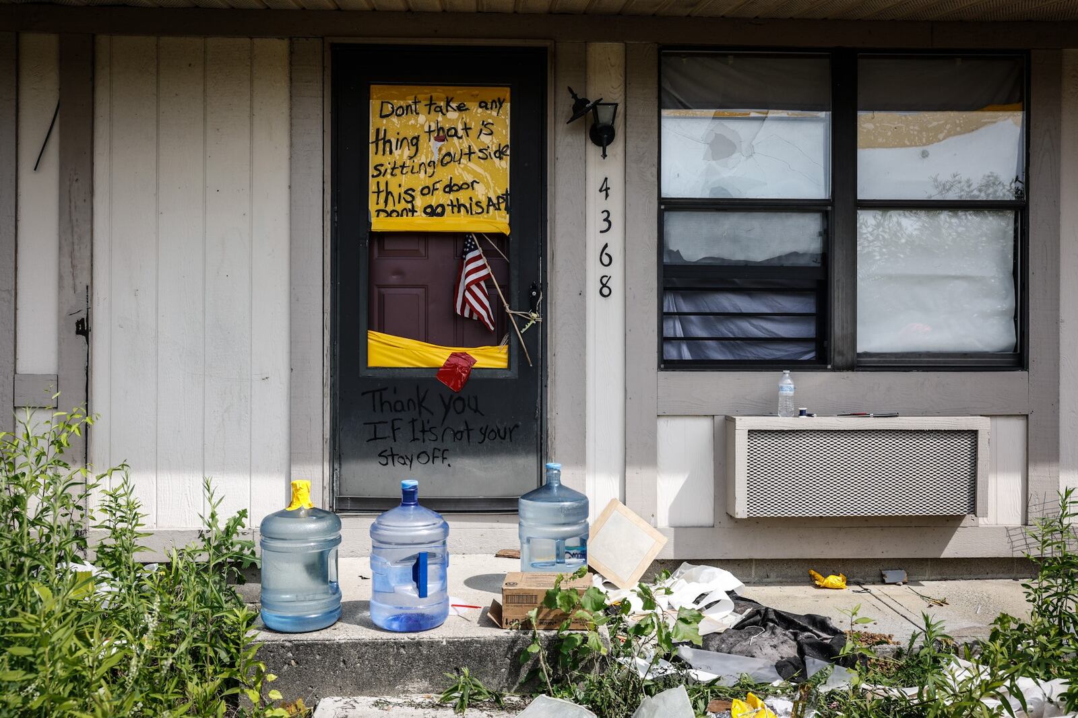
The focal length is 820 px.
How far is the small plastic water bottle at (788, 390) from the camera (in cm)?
485.2
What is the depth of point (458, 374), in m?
4.969
